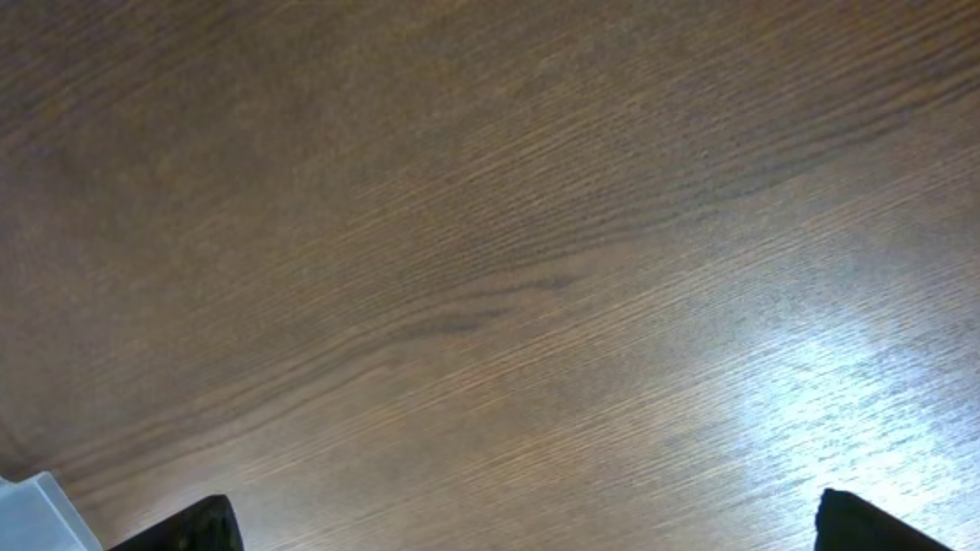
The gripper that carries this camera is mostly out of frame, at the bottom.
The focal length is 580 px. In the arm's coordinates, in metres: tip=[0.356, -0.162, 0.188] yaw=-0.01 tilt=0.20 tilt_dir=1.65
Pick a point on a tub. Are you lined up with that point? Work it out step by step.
Tub: at (4, 530)
Spot straight below the gripper: (524, 297)
Offset right in the picture: about -0.299 m
Offset up in the picture: about -0.139 m
Picture right, in the arm's axes = (cos(yaw), sin(yaw)) = (cos(-0.01), sin(-0.01)) = (1.000, -0.010)
Picture up, in the arm's axes = (-sin(yaw), cos(yaw)) = (0.010, 1.000)
Move = offset right * picture right + offset up * picture up = -0.299 * (1.000, -0.010) + (-0.139) * (0.010, 1.000) = (-0.300, -0.136) m
Target = tip + move = (0.356, -0.162) + (-0.300, -0.136) = (0.056, -0.298) m
Length of the move = sqrt((-0.300)^2 + (-0.136)^2) = 0.329 m
Lined up (within 0.02 m)? 0.329 >= 0.02, so no
